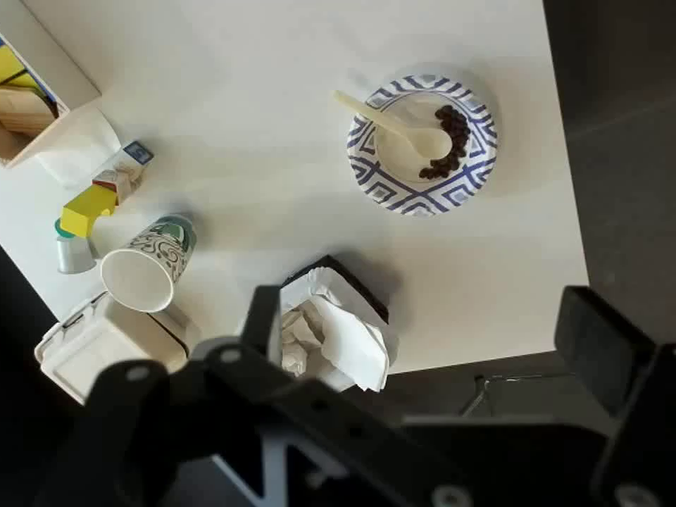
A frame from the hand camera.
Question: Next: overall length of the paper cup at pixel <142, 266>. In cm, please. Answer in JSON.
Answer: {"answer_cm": 12.0}

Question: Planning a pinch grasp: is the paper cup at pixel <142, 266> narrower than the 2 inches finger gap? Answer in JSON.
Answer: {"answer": false}

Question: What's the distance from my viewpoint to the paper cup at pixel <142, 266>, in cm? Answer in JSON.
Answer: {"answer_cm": 60.7}

